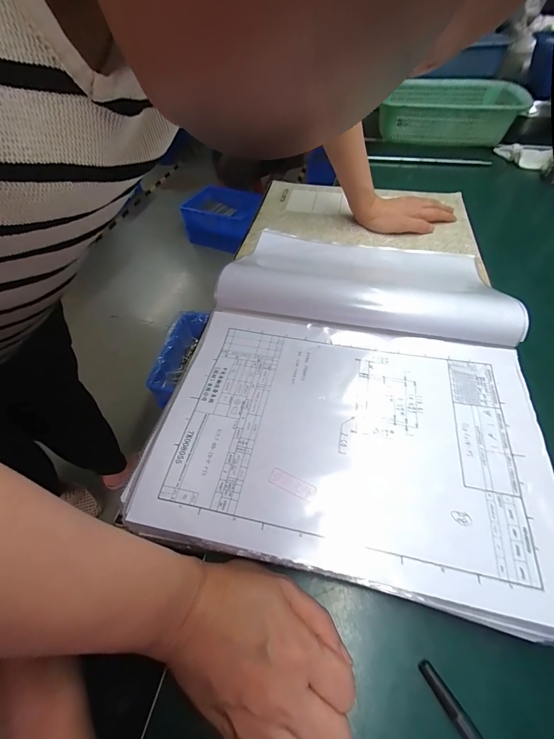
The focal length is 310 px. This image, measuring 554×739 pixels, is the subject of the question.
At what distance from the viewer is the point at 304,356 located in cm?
30.8

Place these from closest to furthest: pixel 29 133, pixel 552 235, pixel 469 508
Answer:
1. pixel 29 133
2. pixel 469 508
3. pixel 552 235

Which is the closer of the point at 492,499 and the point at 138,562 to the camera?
the point at 138,562

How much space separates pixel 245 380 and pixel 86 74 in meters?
0.220

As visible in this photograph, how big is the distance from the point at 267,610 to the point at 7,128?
11.24 inches

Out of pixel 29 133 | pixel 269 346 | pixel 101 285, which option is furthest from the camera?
pixel 101 285

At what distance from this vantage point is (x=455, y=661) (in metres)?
0.194

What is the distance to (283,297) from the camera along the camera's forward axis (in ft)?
1.119

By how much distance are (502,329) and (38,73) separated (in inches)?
14.48

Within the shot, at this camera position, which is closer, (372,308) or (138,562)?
(138,562)

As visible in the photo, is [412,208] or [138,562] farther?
[412,208]

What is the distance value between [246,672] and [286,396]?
18.0cm

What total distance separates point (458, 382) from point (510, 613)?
167 mm

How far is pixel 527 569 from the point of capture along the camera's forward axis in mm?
194

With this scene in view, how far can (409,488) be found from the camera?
0.230 meters

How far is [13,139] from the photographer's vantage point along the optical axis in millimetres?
150

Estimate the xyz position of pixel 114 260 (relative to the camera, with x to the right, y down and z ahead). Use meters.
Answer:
(-0.860, -0.577, 1.643)

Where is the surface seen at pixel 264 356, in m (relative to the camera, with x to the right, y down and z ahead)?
(-0.012, -0.013, 0.311)

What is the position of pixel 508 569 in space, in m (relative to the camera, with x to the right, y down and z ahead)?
(0.146, 0.126, 0.195)

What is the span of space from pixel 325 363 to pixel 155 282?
1565 millimetres

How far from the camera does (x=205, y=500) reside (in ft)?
0.745

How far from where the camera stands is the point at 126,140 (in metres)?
0.198

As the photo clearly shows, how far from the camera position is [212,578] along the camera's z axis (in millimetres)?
196
